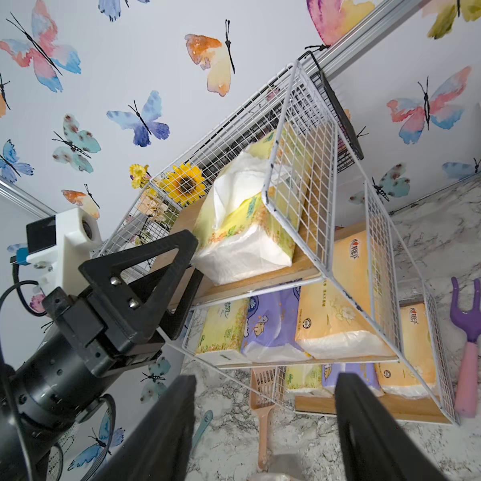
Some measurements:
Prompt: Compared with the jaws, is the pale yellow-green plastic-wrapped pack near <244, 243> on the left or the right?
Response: left

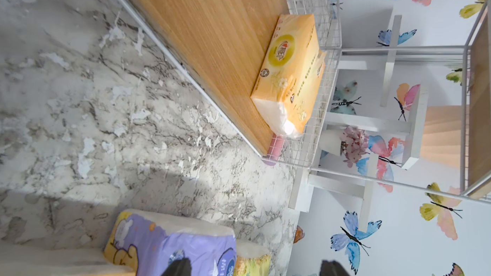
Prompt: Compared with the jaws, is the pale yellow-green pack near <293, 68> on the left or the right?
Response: right

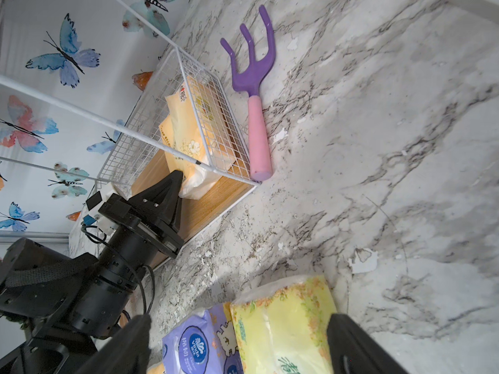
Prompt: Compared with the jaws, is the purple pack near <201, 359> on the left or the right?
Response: left

